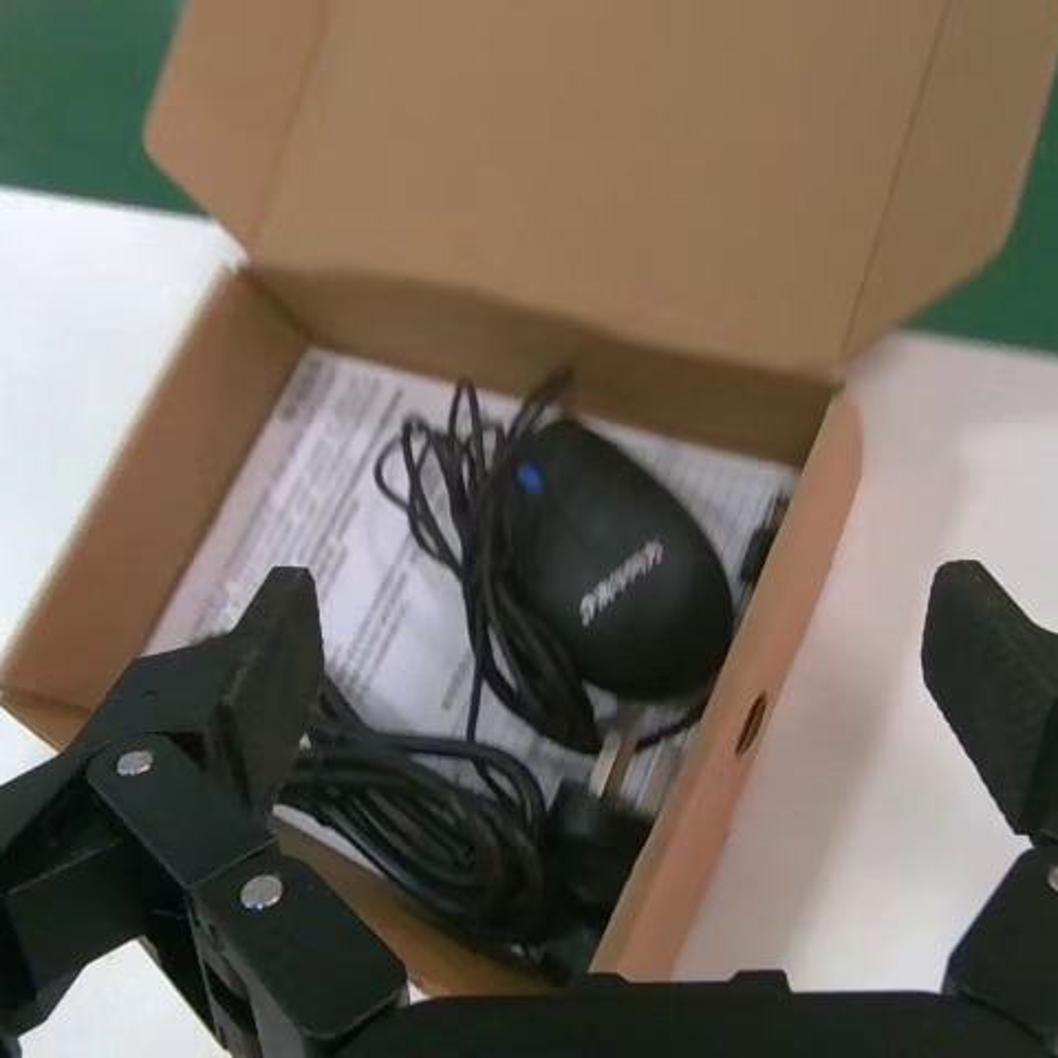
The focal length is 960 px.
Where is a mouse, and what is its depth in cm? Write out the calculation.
Location: (620, 574)
Opposite edges: (542, 618), (684, 510)
Apparent span = √((684 - 542)² + (618 - 510)²) = 178 px
Physical span ≈ 5.3 cm
Depth = focal length × physical span / apparent span = 960 × 5.3 / 178 = 28.6 cm
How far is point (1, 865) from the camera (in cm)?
8.9
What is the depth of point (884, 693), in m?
0.281
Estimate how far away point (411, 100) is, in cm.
32.4
